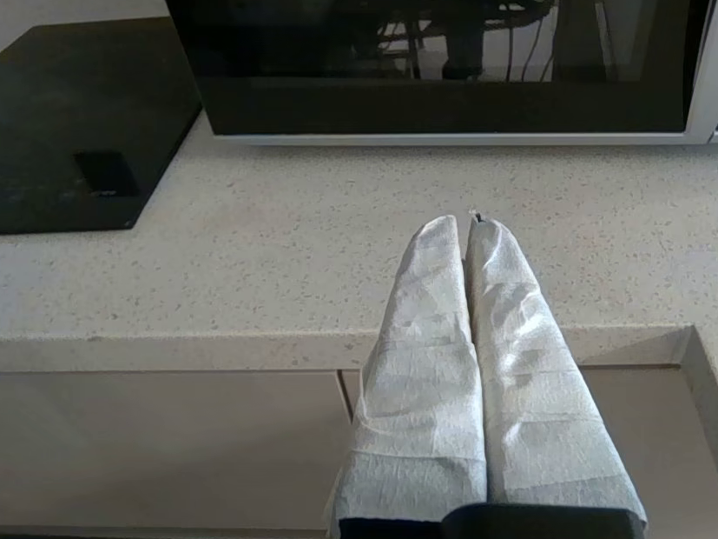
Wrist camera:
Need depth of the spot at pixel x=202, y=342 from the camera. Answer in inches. Approximately 15.1 inches
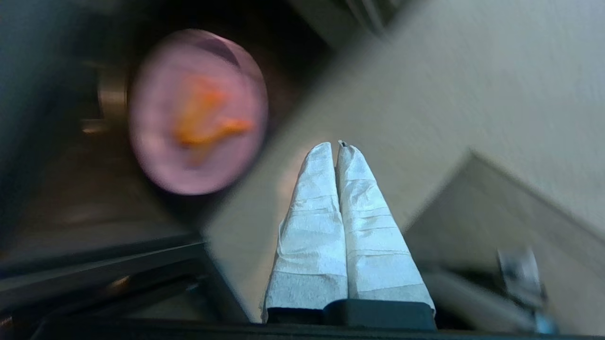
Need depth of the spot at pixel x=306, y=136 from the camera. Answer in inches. Approximately 16.6 inches
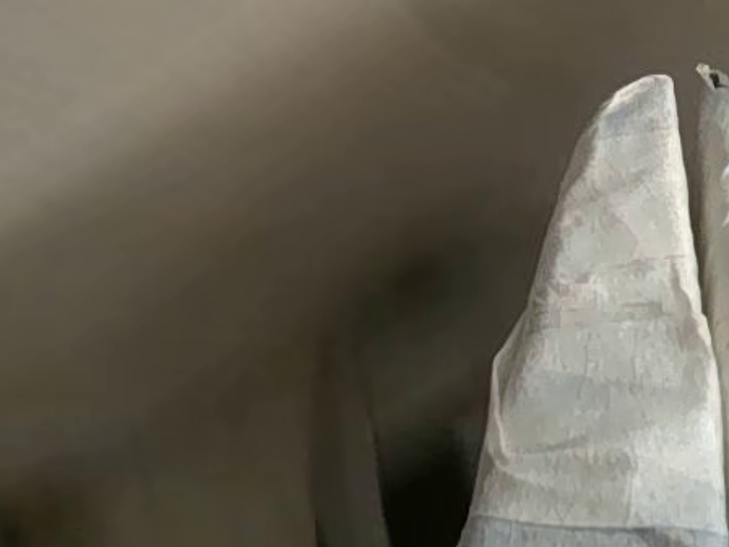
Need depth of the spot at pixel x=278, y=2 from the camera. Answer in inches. Approximately 15.3 inches
